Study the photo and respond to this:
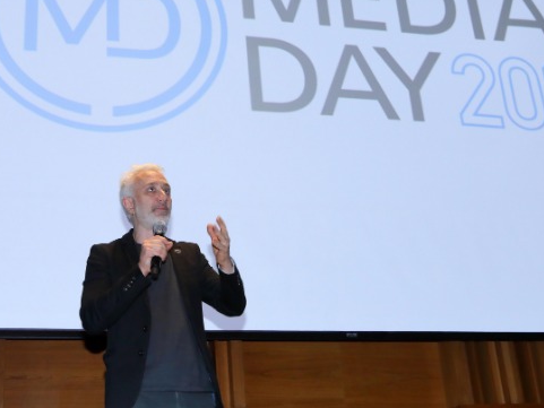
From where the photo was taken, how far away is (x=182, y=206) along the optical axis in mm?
3478

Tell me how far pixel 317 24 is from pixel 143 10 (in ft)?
2.31

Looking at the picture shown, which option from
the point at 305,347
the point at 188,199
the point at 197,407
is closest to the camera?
the point at 197,407

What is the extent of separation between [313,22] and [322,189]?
72 centimetres

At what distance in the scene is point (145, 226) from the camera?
271cm

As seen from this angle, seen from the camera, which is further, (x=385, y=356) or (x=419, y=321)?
(x=385, y=356)

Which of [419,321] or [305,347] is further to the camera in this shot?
[305,347]

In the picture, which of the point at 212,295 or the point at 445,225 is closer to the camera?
the point at 212,295

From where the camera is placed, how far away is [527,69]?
4112 mm

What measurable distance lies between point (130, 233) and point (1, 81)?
100 centimetres

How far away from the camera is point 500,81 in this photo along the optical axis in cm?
405

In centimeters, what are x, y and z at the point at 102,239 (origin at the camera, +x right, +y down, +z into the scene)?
(-58, 12, 336)

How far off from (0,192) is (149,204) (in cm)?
85

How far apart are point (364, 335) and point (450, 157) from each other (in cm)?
82

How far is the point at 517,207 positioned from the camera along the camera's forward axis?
3.85m

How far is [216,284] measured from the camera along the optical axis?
2.75 m

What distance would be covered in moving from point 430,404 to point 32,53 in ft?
7.50

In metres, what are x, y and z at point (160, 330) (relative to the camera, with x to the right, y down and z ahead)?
(-0.29, 0.33, 2.57)

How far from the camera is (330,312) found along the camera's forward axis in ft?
11.5

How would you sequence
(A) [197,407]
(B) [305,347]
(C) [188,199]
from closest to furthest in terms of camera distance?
1. (A) [197,407]
2. (C) [188,199]
3. (B) [305,347]

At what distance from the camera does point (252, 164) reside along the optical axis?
3603 millimetres

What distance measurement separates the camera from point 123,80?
3552 mm

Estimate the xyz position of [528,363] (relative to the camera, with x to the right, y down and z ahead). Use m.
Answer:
(1.15, 0.71, 4.49)
